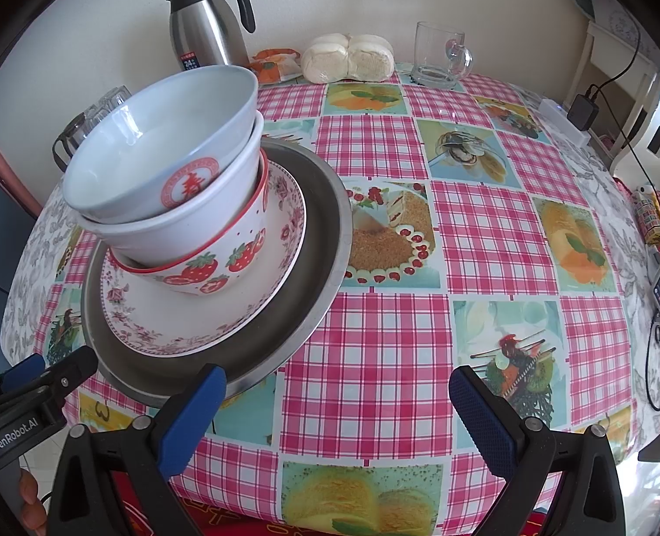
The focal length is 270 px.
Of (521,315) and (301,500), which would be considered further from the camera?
(521,315)

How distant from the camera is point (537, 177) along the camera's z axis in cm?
25.2

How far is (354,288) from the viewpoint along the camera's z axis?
207mm

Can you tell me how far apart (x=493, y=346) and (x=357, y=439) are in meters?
0.124

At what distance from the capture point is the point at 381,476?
0.457 ft

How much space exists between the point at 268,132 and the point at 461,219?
25.8 cm

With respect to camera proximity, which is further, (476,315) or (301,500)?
(476,315)

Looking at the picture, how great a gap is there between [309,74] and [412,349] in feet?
1.391

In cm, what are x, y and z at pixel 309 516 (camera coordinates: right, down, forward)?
(-1.6, 17.3, 12.7)

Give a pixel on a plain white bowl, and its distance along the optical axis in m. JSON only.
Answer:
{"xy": [186, 233], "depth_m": 0.104}

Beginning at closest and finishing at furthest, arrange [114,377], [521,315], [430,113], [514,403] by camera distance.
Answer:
[114,377]
[514,403]
[521,315]
[430,113]

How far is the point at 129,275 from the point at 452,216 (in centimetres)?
29.6

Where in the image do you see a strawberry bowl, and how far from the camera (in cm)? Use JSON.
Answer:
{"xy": [208, 272], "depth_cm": 13.6}

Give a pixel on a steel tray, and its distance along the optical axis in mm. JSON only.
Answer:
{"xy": [326, 224], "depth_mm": 172}

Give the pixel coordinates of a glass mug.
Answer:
[439, 54]

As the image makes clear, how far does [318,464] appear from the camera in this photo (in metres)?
0.148

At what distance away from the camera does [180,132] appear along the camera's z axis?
4.99 inches

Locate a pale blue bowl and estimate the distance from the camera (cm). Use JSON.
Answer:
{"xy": [156, 154], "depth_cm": 12.1}

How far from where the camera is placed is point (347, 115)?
31.7 cm

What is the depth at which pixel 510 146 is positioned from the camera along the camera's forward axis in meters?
0.277

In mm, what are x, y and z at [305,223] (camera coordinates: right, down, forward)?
(-16, -28, 167)

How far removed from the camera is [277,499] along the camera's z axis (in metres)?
0.134
